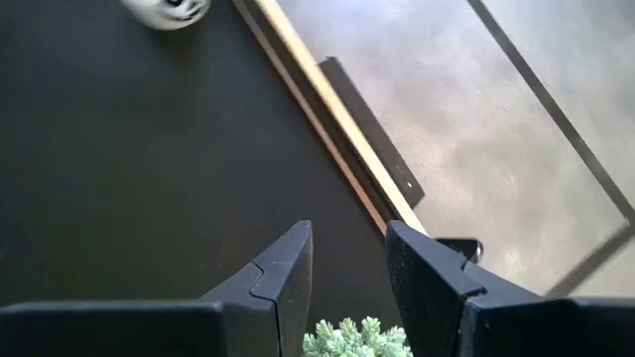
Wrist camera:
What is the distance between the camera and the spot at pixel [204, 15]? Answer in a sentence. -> From the viewpoint of this photo, the spot at pixel [204, 15] is 46.8 cm away.
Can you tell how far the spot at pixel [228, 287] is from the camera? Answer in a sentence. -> The camera is separated from the spot at pixel [228, 287] by 6.2 cm.
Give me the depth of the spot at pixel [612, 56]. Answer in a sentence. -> The z-distance from the camera to the spot at pixel [612, 56] is 173.8 cm.
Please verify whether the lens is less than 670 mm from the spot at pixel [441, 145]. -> no
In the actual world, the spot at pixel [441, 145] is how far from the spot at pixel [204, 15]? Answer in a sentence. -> The distance of the spot at pixel [441, 145] from the spot at pixel [204, 15] is about 123.1 cm.
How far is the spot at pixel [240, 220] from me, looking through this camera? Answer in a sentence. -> Measured from the camera, the spot at pixel [240, 220] is 42.3 cm away.
